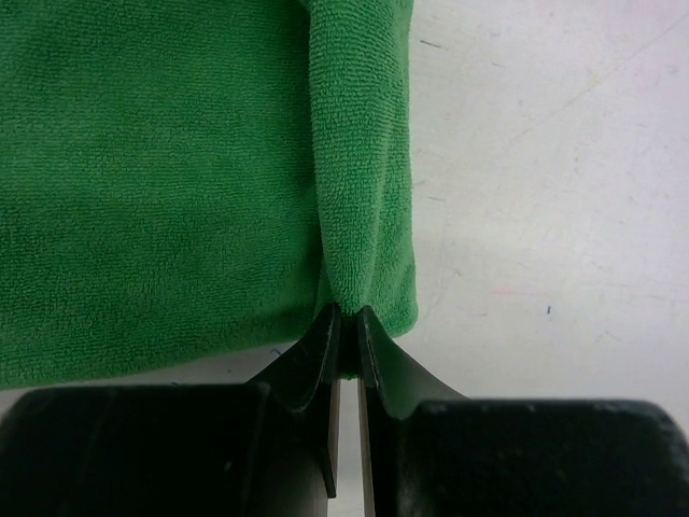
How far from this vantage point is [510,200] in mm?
201

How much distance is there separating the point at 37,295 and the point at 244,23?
0.378 ft

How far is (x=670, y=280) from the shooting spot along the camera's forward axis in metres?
0.254

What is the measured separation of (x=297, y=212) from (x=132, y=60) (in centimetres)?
7.4

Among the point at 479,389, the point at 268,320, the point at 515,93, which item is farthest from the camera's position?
the point at 479,389

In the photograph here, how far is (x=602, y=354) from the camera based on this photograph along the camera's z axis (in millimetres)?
242

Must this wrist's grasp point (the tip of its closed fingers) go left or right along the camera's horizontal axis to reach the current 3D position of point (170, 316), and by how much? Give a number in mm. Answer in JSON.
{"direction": "left", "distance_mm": 64}

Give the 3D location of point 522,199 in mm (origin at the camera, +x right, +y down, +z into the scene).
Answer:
(82, -32, 204)

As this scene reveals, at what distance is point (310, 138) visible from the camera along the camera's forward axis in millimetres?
161

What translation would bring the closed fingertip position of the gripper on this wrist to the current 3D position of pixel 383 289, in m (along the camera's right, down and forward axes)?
(0.013, -0.009, 0.016)

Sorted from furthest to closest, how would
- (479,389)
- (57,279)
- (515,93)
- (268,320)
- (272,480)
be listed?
(479,389)
(515,93)
(268,320)
(57,279)
(272,480)

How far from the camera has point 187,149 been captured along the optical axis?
146 millimetres

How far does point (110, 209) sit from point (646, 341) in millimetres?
291

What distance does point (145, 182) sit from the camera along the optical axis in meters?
0.143

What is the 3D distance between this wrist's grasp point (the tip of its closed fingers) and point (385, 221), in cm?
3.9

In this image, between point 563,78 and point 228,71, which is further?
point 563,78

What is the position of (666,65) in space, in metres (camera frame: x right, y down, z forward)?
(0.168, -0.107, 0.224)

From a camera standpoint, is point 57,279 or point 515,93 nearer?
point 57,279

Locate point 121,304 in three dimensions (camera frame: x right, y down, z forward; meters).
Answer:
(-0.080, 0.013, 0.144)

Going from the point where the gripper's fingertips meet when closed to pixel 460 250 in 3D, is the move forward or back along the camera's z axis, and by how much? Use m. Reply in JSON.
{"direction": "forward", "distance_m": 0.046}

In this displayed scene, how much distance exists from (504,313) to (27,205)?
0.199 meters

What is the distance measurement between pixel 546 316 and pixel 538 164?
7.9 centimetres

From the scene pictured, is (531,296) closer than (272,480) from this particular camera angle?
No

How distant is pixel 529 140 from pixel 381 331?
137 mm

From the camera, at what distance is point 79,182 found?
0.444 feet

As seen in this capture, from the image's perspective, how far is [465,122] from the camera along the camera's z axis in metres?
0.186

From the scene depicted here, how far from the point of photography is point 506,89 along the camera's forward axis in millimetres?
191
